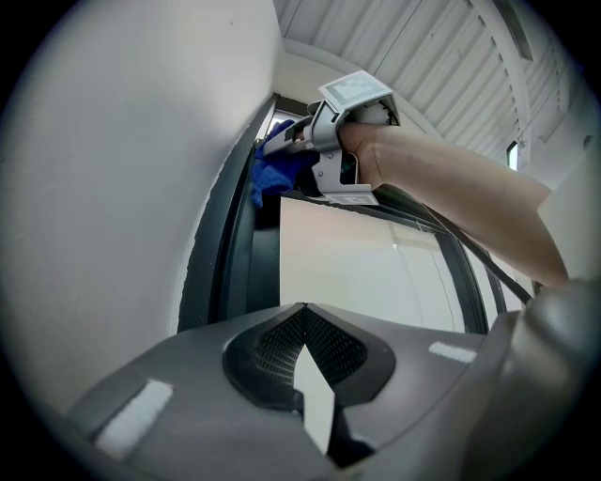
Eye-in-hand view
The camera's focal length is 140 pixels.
So is the point at (211, 139) further from the camera than 2 inches, would you say? (Y/N)
Y.
From the camera, how far is the point at (391, 264)?
I'd estimate 13.7 inches.
Work out how far the point at (223, 292) is from the point at (323, 123).
I'd say 8.0 inches.
the depth at the point at (373, 215)?
Roughly 16.1 inches.
From the viewpoint of this shot, is the point at (223, 292) under 2.7 inches away? (Y/N)
N.
